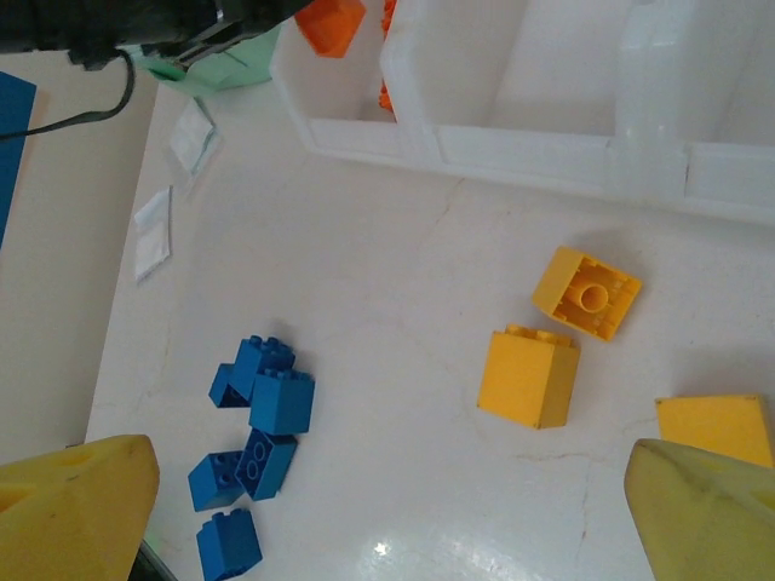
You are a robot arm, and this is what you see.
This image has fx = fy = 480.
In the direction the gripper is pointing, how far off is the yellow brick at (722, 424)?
5.7 cm

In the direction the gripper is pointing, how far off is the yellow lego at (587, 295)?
12.5 cm

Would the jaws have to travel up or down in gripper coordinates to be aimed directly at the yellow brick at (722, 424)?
down

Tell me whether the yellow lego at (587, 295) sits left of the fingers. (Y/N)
N

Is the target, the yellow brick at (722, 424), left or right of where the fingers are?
right

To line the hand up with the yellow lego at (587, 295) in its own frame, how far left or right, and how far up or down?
right: 9.0 cm / down: 2.7 cm

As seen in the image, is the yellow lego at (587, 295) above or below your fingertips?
above

